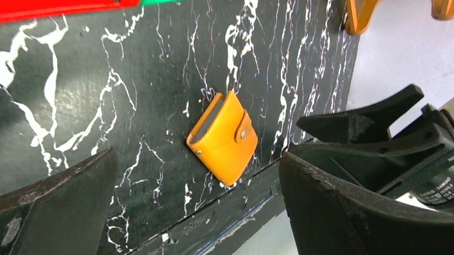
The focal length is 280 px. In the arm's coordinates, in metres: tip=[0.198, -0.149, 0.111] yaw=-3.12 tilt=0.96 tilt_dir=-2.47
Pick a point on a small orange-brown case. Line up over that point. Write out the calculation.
Small orange-brown case: pixel (221, 139)
Spot straight below the gripper: (99, 110)
Gap right in the image ≈ 0.127 m
Gap up in the image ≈ -0.062 m
Image right, in the arm's axes = (cos(yaw), sin(yaw)) = (cos(-3.12), sin(-3.12)) = (-1.000, -0.022)
Image up, in the arm's axes = (-sin(yaw), cos(yaw)) = (0.022, -1.000)
Move = gap right × image right + gap up × image up = 0.127 × (-1.000, -0.022) + (-0.062) × (0.022, -1.000) = (-0.128, 0.059) m
New position = tip + move = (0.198, -0.149) + (-0.128, 0.059) = (0.070, -0.090) m
Length of the move = √((-0.128)² + 0.059²) = 0.141 m
Already lined up (within 0.02 m)? 0.141 ≥ 0.02, so no
